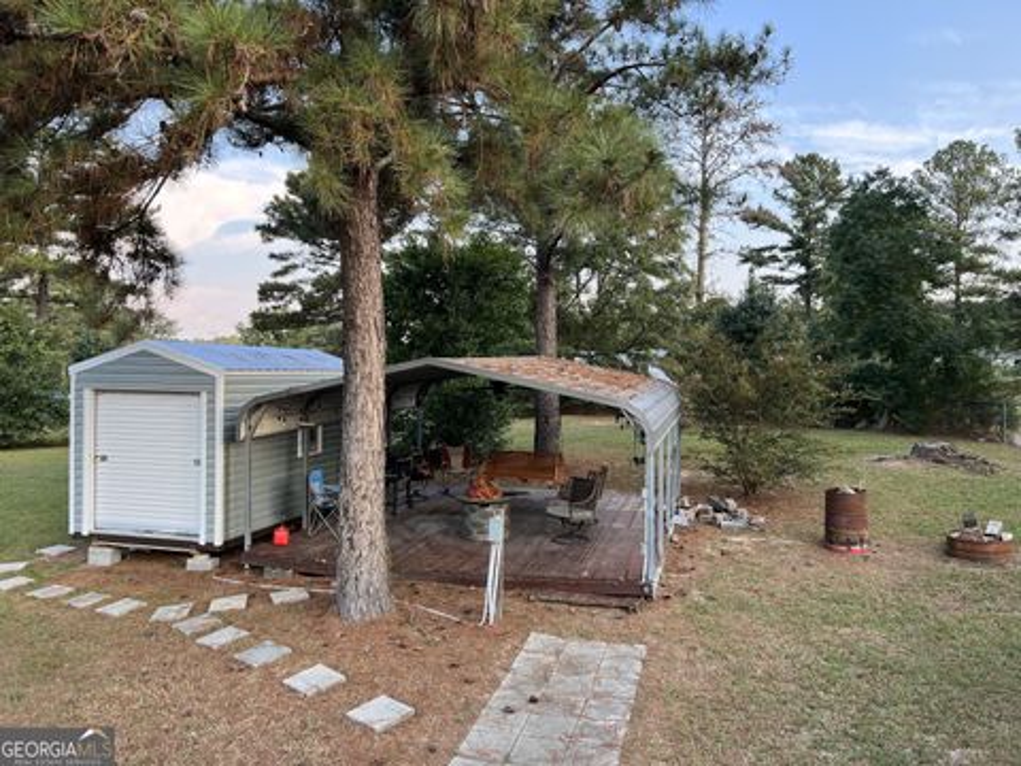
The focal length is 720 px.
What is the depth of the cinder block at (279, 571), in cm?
699.2
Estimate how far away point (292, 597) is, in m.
6.27
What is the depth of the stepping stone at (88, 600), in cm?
626.6
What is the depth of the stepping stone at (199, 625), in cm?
565.2
